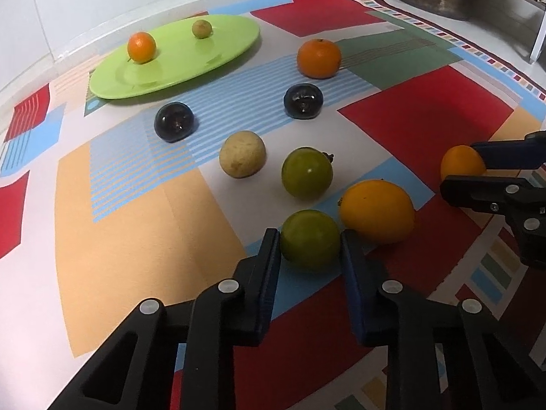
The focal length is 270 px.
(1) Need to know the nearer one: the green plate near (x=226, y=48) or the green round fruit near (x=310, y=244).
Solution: green round fruit
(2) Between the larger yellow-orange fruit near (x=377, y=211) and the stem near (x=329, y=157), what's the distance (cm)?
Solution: 5.0
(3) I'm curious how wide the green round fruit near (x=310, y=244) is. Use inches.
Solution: 1.0
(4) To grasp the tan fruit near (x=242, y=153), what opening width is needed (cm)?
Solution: 2.8
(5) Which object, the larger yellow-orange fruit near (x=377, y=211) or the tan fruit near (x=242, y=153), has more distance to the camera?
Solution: tan fruit
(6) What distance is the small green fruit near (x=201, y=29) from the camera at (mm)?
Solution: 291
